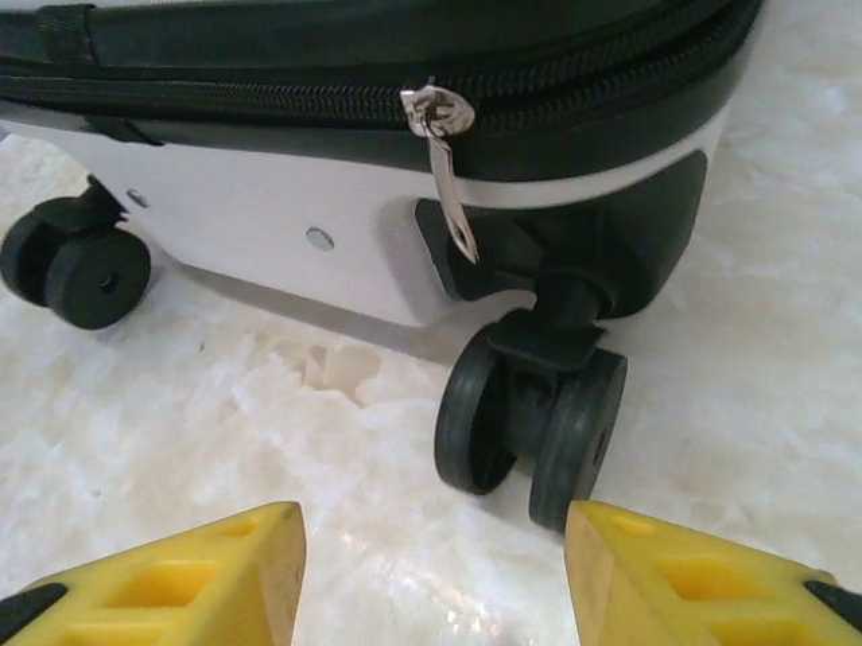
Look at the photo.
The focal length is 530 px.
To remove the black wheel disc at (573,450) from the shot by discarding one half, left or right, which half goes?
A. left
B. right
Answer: B. right
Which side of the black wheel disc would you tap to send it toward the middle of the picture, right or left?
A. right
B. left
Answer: A. right
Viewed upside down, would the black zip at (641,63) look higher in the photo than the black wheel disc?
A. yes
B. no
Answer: B. no
